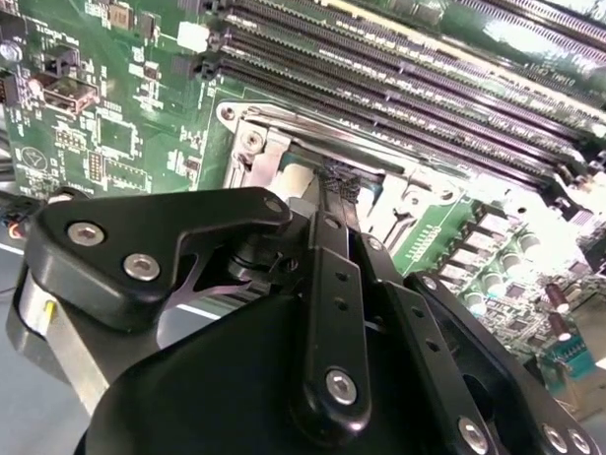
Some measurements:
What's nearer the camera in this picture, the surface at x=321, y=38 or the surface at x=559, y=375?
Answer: the surface at x=321, y=38
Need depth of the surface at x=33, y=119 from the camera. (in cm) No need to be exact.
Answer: approx. 17 cm
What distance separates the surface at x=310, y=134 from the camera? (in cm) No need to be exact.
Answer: approx. 15 cm
